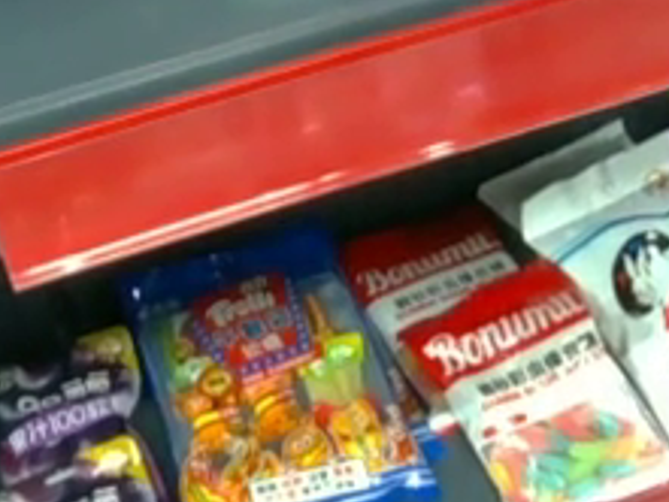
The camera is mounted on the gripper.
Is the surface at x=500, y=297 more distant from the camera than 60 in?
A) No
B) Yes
A) No
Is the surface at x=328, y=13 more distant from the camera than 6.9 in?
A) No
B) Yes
B) Yes
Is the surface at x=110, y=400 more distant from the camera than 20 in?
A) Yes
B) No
A) Yes
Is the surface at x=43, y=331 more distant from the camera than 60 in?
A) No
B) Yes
A) No
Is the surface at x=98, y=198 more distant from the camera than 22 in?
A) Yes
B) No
B) No
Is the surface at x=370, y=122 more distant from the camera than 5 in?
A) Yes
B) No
A) Yes
